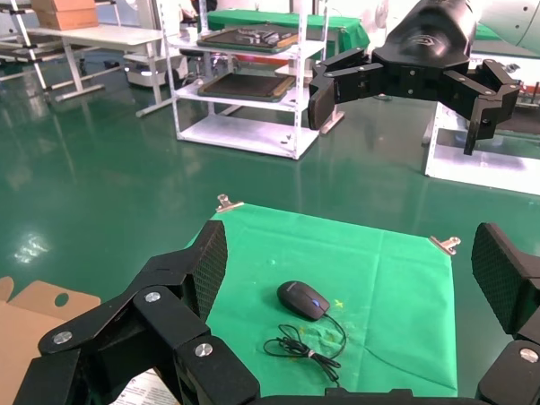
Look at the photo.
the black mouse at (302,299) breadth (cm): 5.6
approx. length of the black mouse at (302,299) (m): 0.097
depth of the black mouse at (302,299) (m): 0.698
